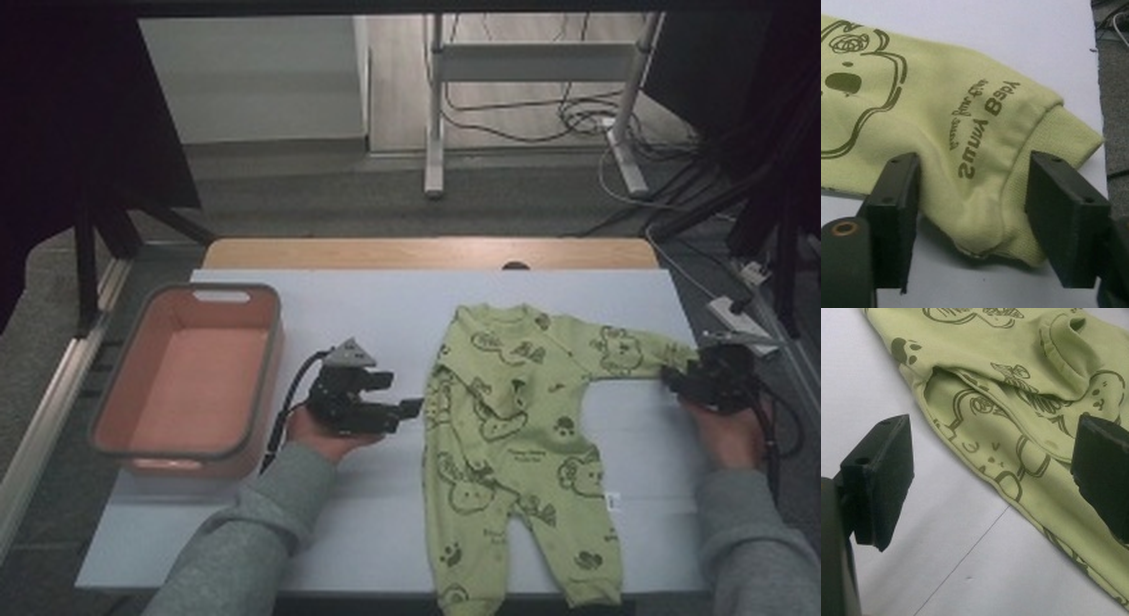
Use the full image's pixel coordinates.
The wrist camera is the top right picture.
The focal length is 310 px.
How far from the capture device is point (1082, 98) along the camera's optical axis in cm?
14.5

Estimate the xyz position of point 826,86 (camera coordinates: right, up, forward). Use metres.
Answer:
(-0.066, 0.030, 0.129)

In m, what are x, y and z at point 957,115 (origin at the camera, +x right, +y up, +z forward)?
(-0.007, 0.015, 0.116)

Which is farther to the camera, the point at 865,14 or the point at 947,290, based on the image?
the point at 865,14

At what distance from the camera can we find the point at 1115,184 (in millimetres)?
879

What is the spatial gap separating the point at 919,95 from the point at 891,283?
0.088m

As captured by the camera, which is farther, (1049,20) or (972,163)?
(1049,20)

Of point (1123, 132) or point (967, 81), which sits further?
point (1123, 132)

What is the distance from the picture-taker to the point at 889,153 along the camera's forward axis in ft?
0.360

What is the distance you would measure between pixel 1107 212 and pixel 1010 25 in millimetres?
128

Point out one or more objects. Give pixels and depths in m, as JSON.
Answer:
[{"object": "cuff", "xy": [1058, 136], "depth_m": 0.113}]

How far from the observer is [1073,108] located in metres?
0.142

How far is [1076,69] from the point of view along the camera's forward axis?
0.505 feet

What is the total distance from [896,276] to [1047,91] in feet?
0.278

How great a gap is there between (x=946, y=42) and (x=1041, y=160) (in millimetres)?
98

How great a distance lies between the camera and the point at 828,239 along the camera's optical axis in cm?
5.9

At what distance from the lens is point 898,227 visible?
0.067 m

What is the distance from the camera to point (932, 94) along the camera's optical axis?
13.4 centimetres
